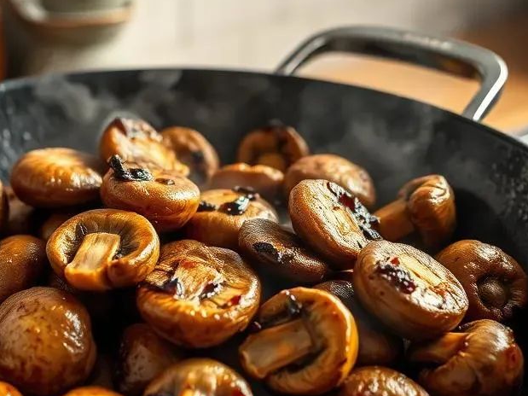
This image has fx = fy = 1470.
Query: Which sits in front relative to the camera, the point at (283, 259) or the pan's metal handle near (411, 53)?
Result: point at (283, 259)
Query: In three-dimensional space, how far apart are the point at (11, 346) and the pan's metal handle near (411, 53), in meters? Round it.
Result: 0.25
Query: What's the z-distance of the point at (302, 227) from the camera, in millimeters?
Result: 532
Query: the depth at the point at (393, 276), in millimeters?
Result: 499
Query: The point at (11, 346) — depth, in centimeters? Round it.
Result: 50
